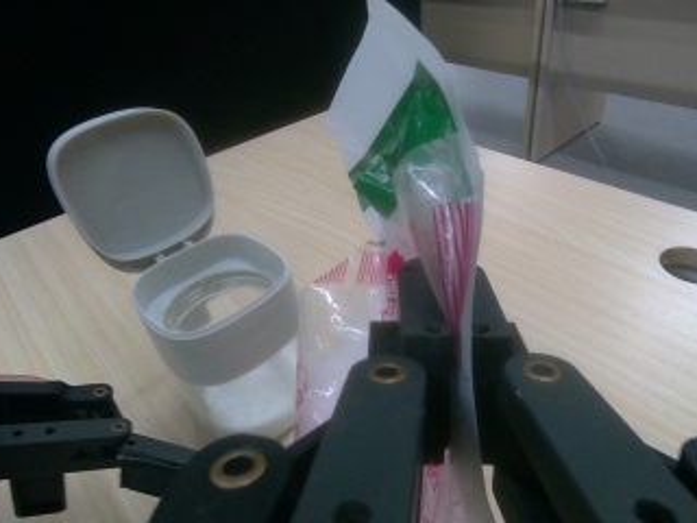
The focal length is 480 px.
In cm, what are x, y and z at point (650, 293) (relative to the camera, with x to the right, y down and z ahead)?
(23.0, 2.4, 34.1)

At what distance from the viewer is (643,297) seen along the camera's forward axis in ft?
1.108

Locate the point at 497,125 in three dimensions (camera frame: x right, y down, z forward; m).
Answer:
(0.616, -0.562, 1.902)

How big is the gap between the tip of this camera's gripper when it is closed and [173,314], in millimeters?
198

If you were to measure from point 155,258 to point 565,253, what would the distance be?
31.5 centimetres

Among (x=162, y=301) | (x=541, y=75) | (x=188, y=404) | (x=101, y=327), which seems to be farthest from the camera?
(x=541, y=75)

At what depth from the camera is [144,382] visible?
344 millimetres

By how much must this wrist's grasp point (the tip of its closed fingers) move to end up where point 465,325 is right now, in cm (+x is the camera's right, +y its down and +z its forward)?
(0.1, 0.4, -3.3)

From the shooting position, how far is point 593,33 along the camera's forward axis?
1.374 metres

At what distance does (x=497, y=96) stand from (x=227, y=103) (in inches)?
69.84

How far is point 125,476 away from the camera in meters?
0.196

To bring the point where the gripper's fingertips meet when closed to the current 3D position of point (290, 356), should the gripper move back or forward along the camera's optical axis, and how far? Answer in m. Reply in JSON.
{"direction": "forward", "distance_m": 0.167}

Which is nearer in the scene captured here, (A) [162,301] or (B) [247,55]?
(A) [162,301]

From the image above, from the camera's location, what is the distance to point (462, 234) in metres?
0.083

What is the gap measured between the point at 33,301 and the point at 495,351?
0.473 metres

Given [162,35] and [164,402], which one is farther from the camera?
[162,35]

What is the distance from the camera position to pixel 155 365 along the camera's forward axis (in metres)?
0.355

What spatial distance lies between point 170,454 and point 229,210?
0.360 metres

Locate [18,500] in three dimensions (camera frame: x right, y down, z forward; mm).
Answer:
(-126, 92, 194)

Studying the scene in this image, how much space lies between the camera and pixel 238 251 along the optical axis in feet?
0.935

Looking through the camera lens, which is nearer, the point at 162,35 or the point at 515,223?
the point at 515,223

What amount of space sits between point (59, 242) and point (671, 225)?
1.970 ft

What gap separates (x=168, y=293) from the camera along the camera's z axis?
0.888ft

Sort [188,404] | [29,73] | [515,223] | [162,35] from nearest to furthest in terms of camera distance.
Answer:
[188,404], [515,223], [29,73], [162,35]

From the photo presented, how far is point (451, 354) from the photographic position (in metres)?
0.078

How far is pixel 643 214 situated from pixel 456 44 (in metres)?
1.509

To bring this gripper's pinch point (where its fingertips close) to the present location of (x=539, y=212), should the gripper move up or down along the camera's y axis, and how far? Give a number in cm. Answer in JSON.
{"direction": "up", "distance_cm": 5.4}
